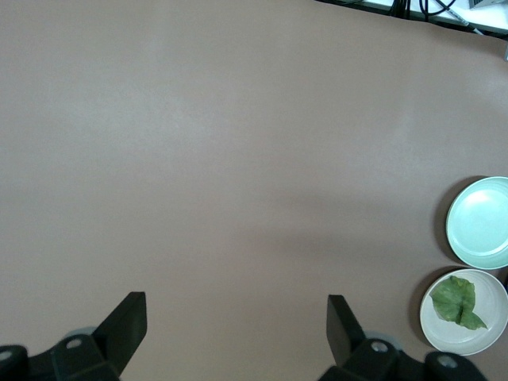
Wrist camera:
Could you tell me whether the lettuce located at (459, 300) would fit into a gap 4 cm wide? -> no
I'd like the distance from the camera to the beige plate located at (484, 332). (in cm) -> Approximately 68.3 cm.
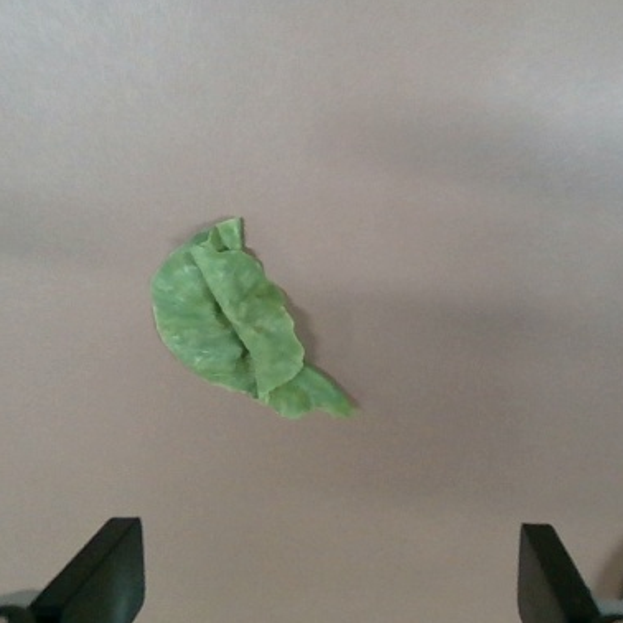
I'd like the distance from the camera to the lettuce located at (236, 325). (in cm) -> Approximately 39.4 cm.
